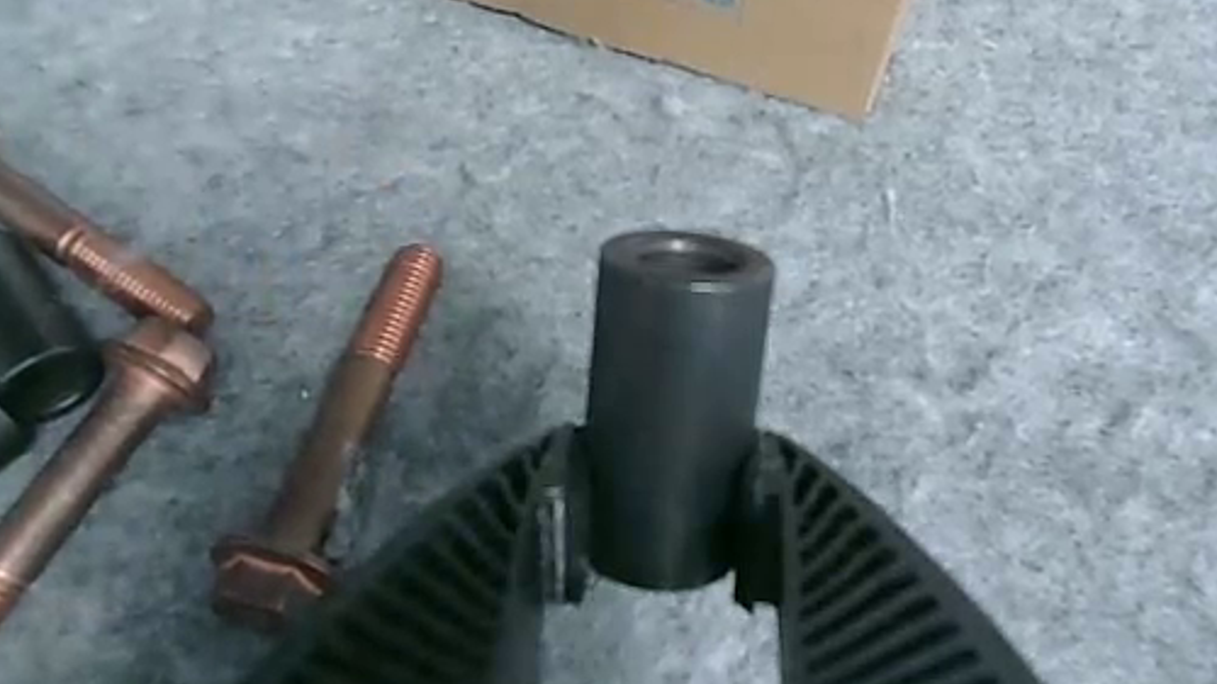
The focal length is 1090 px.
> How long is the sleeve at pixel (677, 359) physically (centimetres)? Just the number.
3.8
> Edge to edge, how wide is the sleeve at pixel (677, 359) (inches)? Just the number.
0.7
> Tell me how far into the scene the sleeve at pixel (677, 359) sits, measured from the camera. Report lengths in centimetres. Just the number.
10.9
